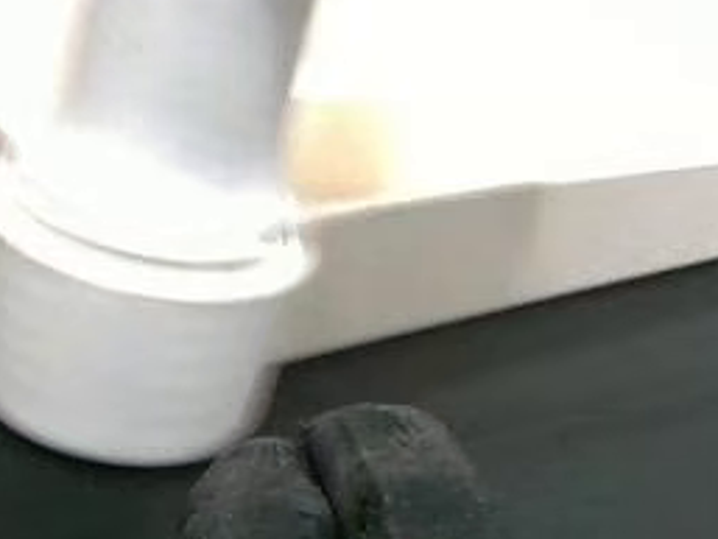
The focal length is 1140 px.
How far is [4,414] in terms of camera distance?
0.178 m

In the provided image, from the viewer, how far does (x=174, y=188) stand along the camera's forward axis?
0.552 feet

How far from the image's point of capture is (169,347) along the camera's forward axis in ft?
0.555

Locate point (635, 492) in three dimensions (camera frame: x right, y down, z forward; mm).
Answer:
(55, 45, 230)

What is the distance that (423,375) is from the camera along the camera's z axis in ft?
0.792

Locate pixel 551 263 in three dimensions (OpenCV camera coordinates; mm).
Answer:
(45, -1, 279)

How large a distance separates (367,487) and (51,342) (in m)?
0.103

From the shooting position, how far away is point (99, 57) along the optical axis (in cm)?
16.5

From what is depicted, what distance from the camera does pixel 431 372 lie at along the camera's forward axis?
0.244 meters

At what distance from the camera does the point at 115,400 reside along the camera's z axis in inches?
6.75

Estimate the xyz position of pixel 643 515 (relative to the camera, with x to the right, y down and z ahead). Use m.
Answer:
(0.055, 0.048, 0.224)

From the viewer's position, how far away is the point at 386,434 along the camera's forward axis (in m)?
0.085

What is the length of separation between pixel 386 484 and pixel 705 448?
7.72 inches

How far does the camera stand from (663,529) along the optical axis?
222 millimetres

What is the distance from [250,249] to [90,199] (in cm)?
2.5
